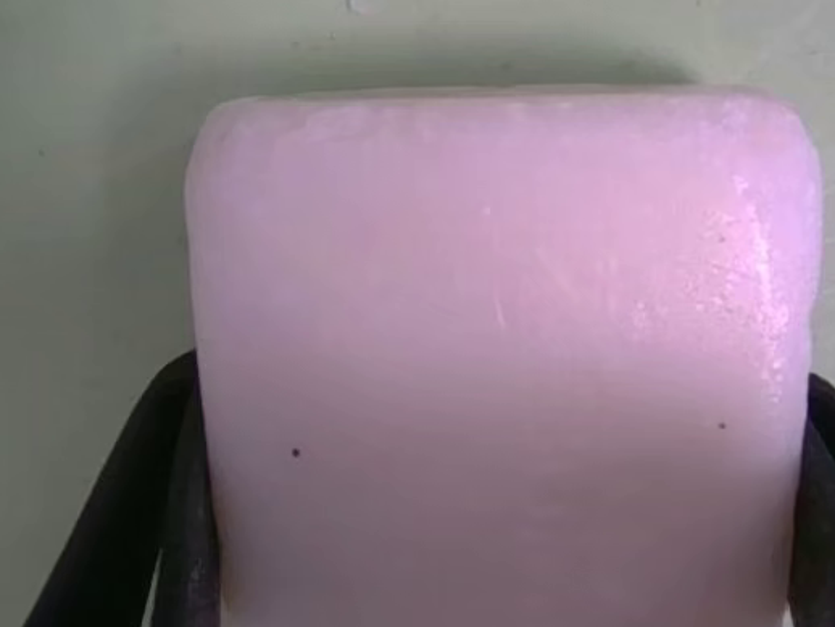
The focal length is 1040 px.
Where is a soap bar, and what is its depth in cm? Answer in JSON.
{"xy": [502, 265], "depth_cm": 10.3}
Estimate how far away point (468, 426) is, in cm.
10.8
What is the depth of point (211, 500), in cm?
11.7
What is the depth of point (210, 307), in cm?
10.8
